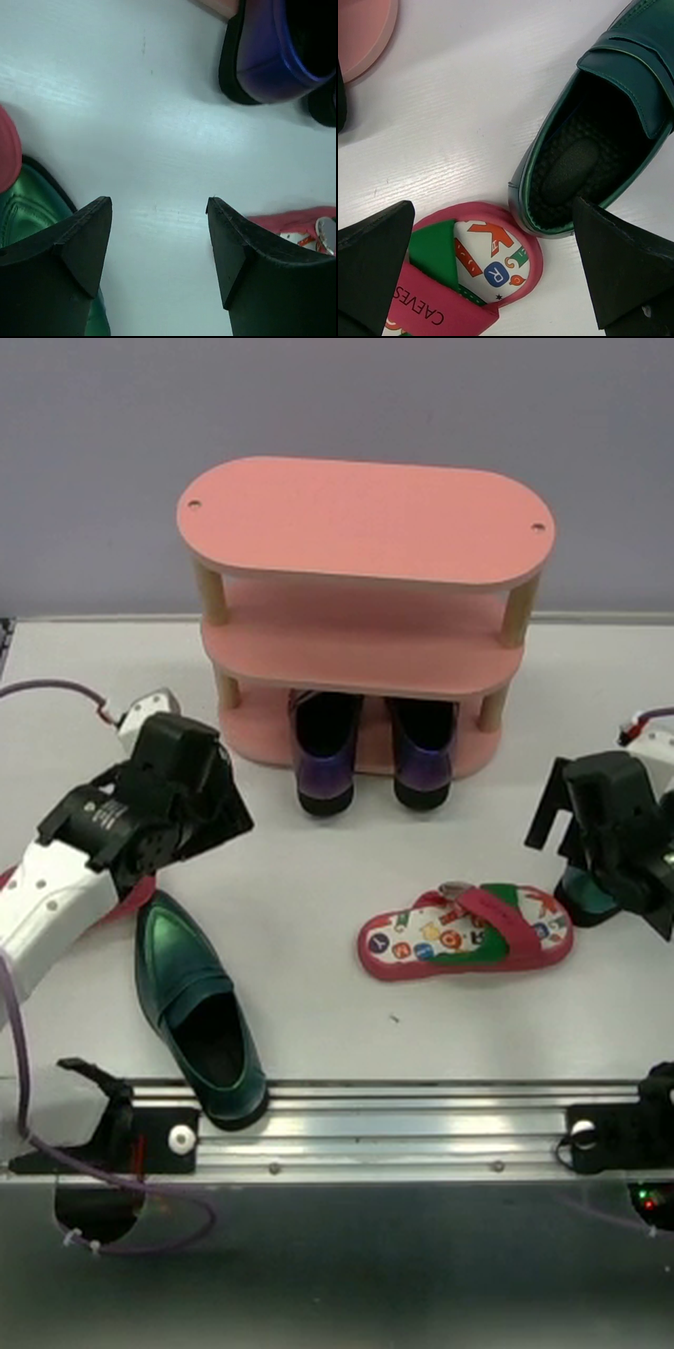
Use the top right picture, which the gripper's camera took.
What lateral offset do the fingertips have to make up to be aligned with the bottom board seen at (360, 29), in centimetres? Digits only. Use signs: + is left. +13.4
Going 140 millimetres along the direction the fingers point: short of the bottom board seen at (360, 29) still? Yes.
